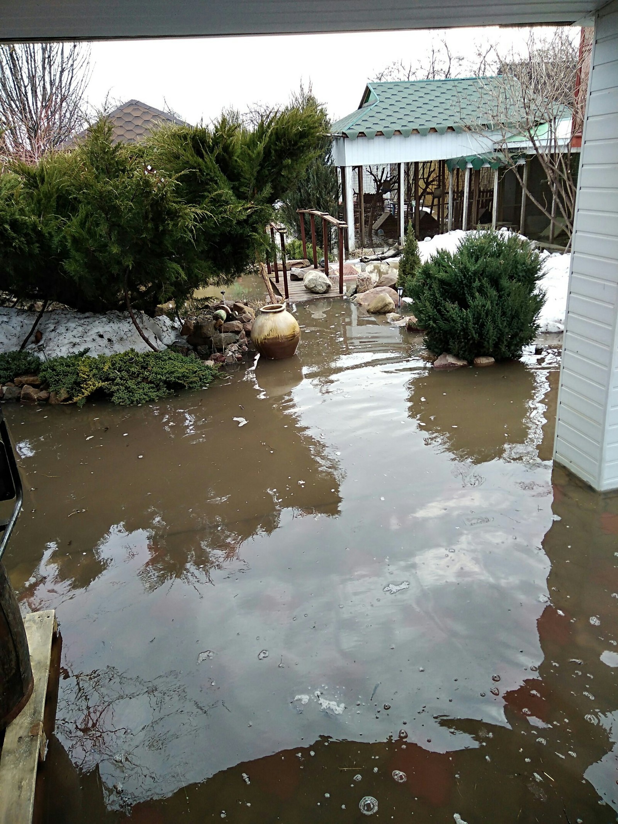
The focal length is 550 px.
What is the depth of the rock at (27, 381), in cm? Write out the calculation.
Edge pixels: (14, 379), (41, 381)
True size ~ 37.3 cm
Apparent size = sqrt((41 - 14)**2 + (381 - 379)**2) = 27 px
Depth = focal length * true size / apparent size = 550 * 37.3 / 27 = 759.8 cm
